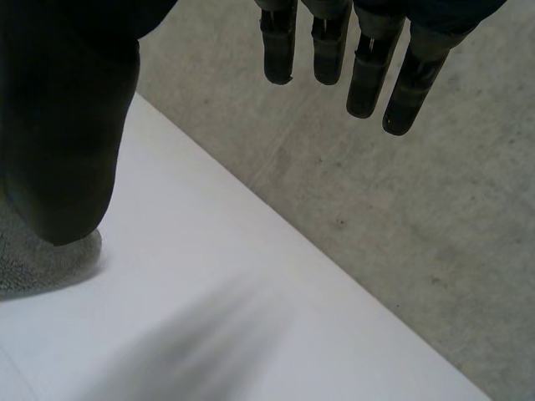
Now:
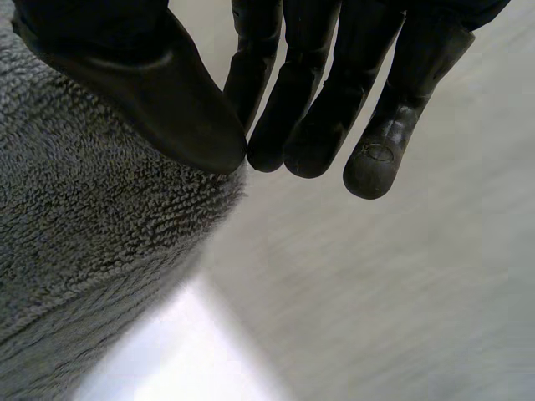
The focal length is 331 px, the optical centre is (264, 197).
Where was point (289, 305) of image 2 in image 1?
[455, 277]
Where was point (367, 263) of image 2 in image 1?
out of view
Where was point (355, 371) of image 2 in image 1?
out of view
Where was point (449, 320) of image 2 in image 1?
out of view
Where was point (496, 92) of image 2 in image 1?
out of view
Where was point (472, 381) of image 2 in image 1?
out of view
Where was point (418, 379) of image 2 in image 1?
out of view
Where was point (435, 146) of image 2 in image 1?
out of view
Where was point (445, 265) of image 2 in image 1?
out of view
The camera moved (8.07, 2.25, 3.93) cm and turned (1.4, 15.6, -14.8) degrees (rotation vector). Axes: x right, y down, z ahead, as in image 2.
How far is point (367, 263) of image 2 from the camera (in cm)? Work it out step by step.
Same point in image 1: out of view, so can't triangulate
Estimated depth ~ 58.6 cm
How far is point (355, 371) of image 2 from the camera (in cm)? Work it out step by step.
Same point in image 1: out of view, so can't triangulate
Estimated depth ~ 59.7 cm
